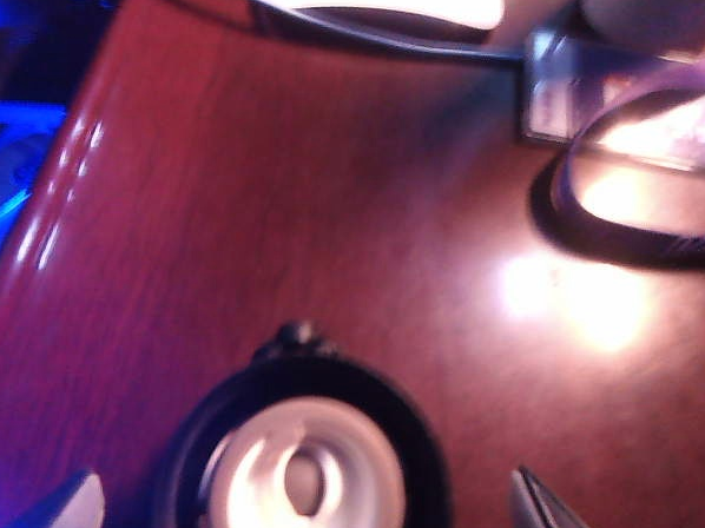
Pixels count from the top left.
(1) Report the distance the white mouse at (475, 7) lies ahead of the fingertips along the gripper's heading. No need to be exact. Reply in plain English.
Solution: Around 21 centimetres forward.
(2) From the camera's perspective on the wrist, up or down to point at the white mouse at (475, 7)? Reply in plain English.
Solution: Shift up, then it points at the white mouse at (475, 7).
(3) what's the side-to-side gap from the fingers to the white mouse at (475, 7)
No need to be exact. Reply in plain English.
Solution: I'd say 6 centimetres to the right.
